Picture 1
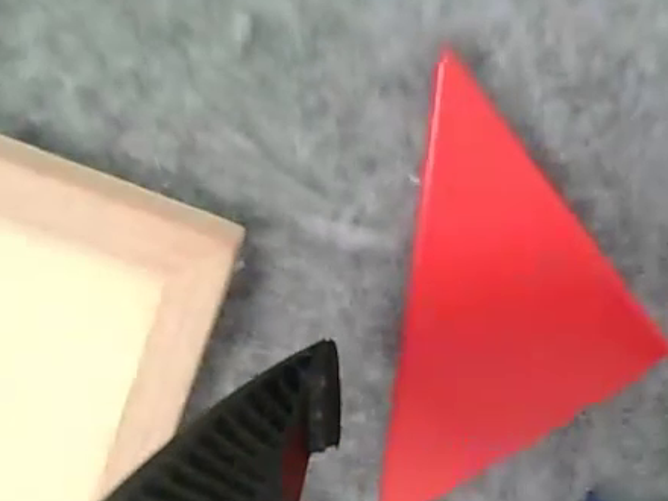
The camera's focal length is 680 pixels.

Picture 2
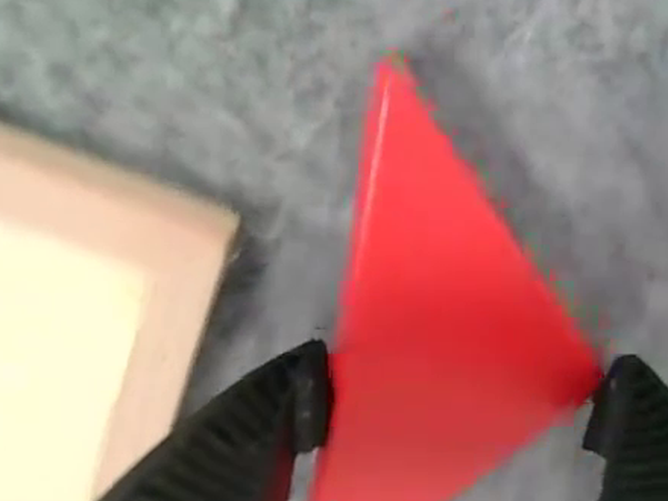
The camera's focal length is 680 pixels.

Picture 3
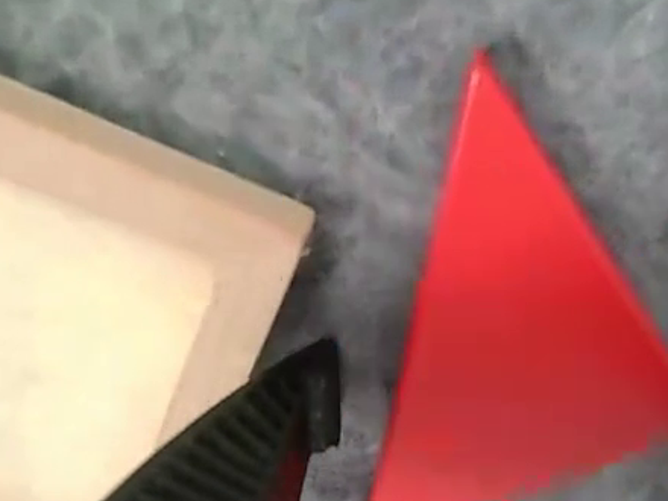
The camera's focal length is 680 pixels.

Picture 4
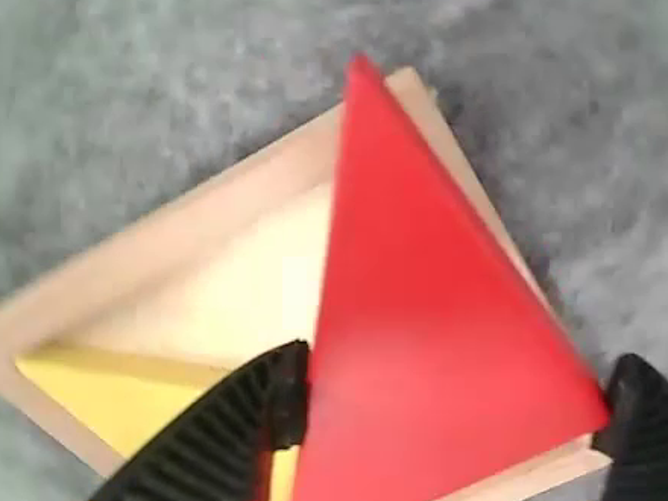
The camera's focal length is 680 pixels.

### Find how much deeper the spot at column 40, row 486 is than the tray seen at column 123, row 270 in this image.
Approx. 4.4 cm.

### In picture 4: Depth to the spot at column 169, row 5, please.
Approx. 13.4 cm.

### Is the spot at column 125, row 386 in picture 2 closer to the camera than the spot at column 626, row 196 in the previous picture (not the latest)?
No.

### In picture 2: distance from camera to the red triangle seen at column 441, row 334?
Approx. 10.9 cm.

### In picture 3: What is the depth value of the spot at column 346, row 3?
Approx. 9.0 cm.

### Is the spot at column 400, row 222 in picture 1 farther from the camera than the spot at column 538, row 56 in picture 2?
Yes.

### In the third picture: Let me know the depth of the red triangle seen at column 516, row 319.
Approx. 10.4 cm.

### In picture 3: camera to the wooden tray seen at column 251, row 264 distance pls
Approx. 10.1 cm.

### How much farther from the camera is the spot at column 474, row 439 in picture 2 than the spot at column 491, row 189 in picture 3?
2.2 cm.

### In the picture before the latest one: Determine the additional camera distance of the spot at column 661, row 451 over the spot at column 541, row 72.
Approx. 2.8 cm.

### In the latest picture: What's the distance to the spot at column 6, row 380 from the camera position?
Approx. 17.2 cm.

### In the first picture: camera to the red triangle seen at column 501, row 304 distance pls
Approx. 12.4 cm.

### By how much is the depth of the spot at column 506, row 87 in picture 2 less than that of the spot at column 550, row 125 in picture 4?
4.1 cm.

